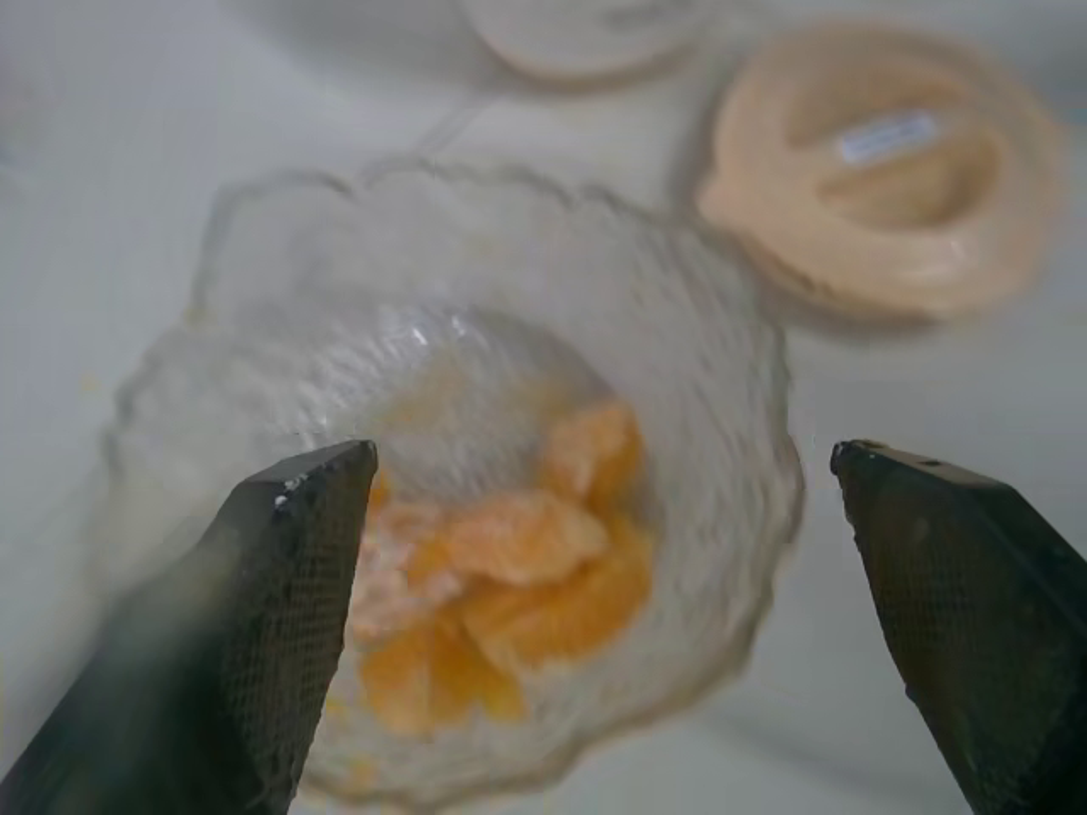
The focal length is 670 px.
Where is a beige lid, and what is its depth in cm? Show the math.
Position in the image: (889, 168)
Edge pixels: (715, 135), (1057, 209)
Size in the image = √((1057 − 715)² + (209 − 135)²) = 350 px
True size ≈ 13.4 cm
Depth = focal length × true size / size in the image = 670 × 13.4 / 350 = 25.7 cm
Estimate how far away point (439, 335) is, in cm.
25.0
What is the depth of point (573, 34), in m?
0.276
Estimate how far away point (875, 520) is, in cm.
8.8
